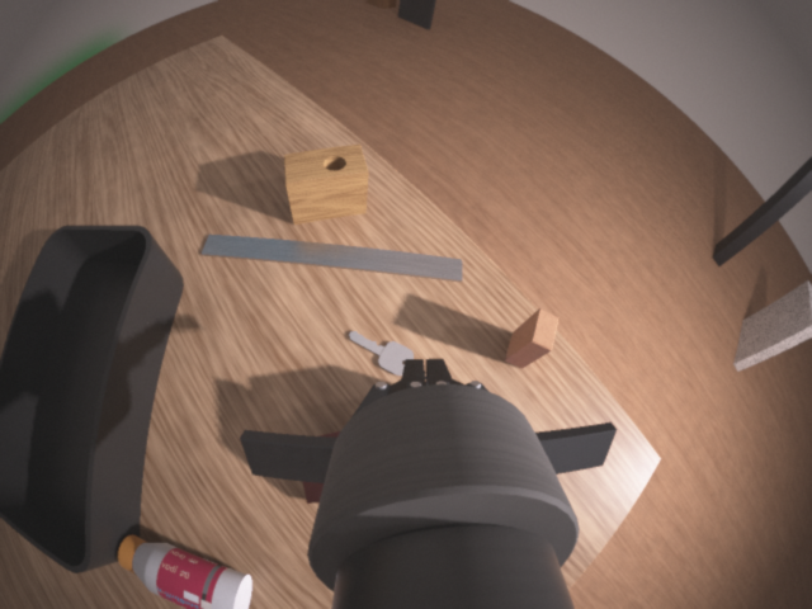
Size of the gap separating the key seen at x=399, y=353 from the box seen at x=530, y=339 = 3 in
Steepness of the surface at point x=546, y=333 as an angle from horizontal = 0 deg
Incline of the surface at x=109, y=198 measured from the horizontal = 0 deg
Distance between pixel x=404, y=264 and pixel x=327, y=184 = 4 in
